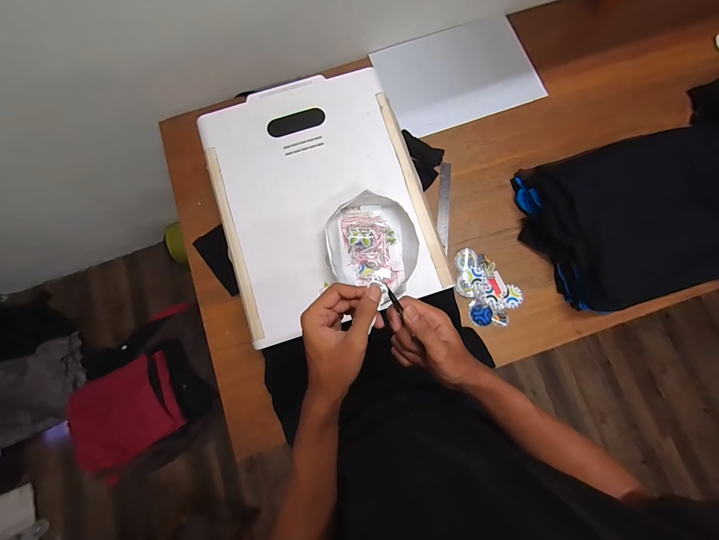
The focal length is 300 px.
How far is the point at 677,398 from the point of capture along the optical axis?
1434 mm

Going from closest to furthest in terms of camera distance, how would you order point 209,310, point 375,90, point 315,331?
point 315,331, point 375,90, point 209,310

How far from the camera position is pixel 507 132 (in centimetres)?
80.9

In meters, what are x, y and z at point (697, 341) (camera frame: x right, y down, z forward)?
(1.641, 0.346, 1.468)

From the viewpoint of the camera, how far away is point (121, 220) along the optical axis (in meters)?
1.679

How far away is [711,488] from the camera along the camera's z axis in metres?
1.372

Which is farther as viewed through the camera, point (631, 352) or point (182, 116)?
point (631, 352)

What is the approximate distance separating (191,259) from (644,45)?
53.83 inches

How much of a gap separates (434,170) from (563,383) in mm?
1287

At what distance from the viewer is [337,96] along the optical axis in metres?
0.635

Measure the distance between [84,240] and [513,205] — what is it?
2027 millimetres

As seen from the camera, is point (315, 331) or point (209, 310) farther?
point (209, 310)

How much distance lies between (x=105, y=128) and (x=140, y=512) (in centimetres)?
179.4

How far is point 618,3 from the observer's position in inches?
32.04

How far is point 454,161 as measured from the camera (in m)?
0.796

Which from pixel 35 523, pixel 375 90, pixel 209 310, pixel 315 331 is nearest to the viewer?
pixel 315 331

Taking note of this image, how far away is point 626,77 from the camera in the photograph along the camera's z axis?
842 mm

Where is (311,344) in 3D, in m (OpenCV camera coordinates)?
(-0.051, 0.079, 0.323)

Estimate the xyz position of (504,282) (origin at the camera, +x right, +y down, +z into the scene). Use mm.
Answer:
(357, 30, 742)

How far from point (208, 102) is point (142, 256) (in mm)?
966

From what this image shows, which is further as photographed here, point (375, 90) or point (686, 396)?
point (686, 396)

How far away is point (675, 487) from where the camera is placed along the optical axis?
4.458 ft

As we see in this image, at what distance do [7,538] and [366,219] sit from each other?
1941 millimetres
